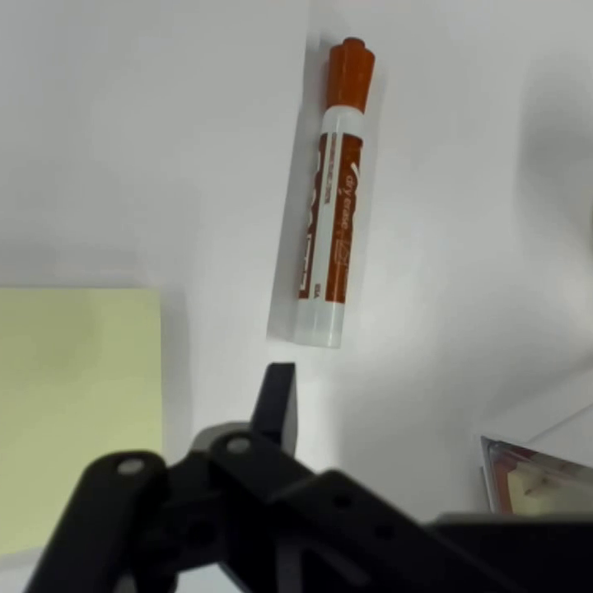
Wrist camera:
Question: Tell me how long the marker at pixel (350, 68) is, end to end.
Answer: Around 117 mm, longest side.

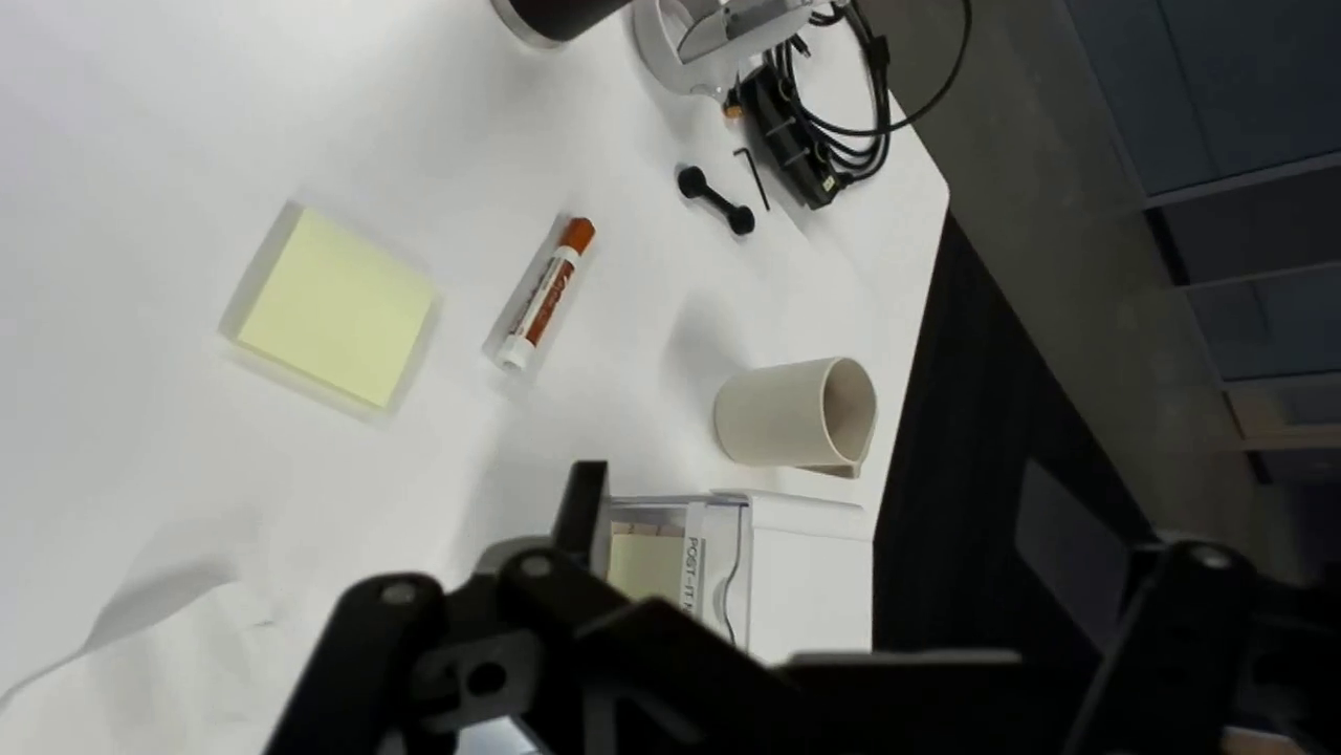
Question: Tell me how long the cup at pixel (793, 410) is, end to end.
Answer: Around 120 mm, longest side.

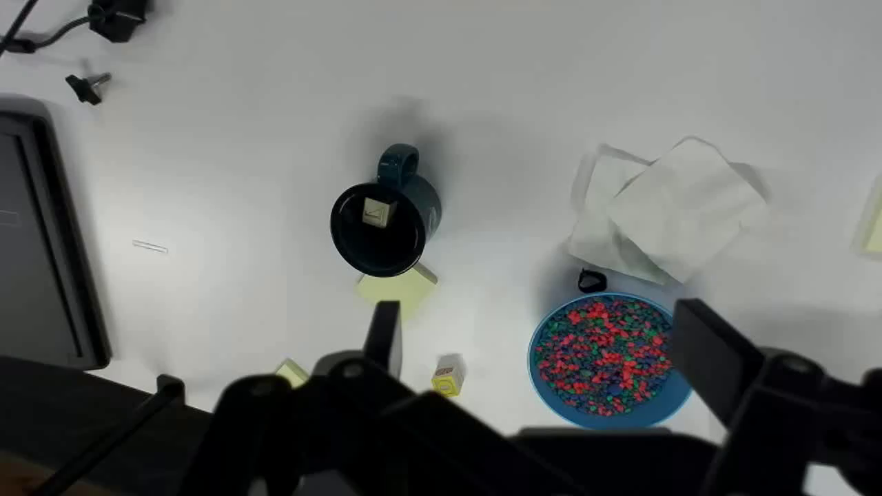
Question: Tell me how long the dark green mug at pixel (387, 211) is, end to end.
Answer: Around 127 mm, longest side.

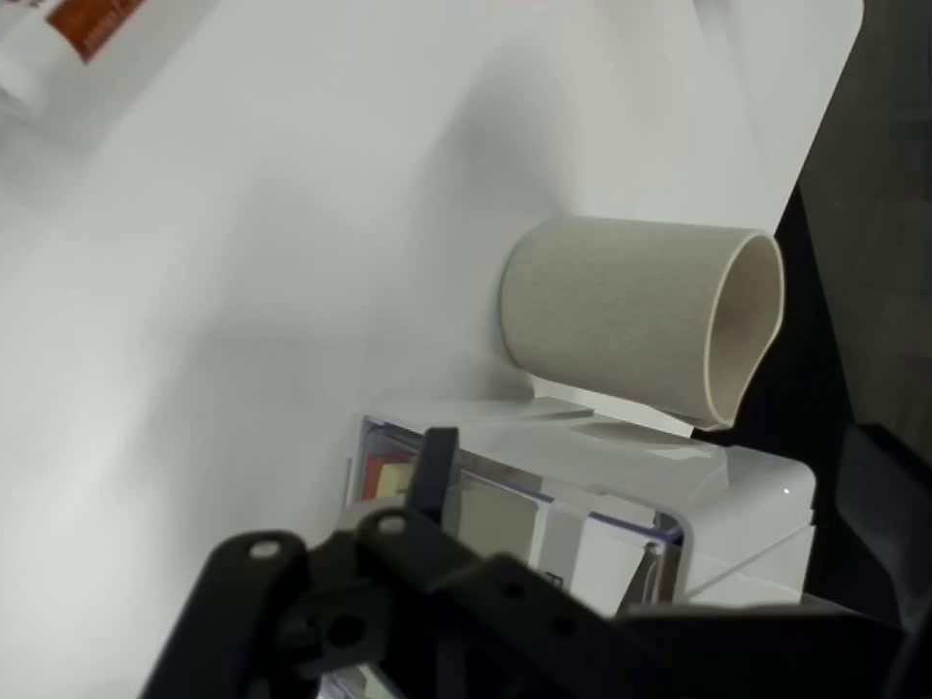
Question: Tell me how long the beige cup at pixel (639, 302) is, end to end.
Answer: Around 122 mm, longest side.

